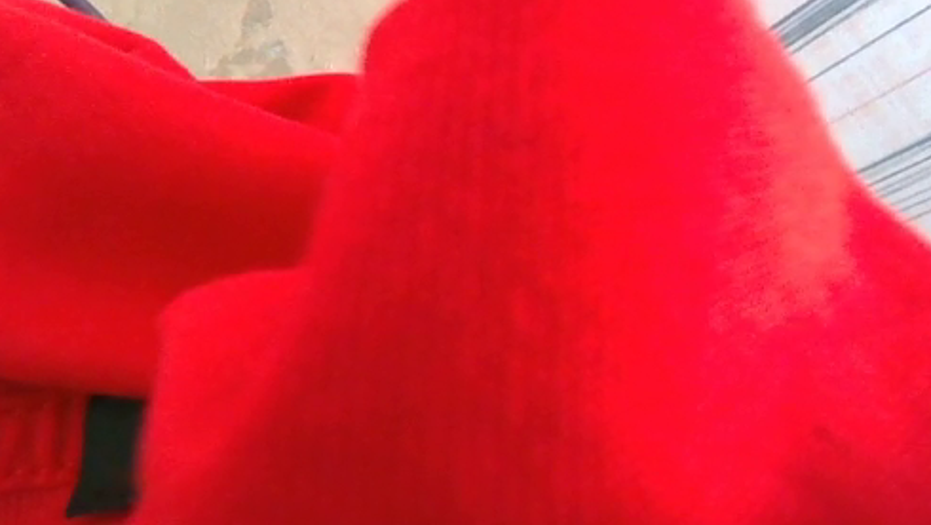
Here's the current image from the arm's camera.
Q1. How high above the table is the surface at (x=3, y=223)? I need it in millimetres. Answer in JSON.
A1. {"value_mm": 186}

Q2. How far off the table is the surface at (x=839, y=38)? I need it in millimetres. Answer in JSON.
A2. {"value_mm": 129}

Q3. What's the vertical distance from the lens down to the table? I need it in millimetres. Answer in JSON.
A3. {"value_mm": 292}

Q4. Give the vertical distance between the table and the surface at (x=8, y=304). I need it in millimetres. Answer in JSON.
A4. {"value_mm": 186}

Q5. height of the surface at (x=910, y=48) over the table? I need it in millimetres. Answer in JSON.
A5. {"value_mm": 157}

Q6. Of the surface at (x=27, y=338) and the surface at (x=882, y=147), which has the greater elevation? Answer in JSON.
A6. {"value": "surface at (x=27, y=338)"}

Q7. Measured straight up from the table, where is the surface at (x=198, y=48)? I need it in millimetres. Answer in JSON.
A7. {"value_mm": 0}

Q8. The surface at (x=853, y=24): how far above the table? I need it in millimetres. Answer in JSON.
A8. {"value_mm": 140}

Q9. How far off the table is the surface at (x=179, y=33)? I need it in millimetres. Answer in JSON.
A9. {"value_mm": 0}

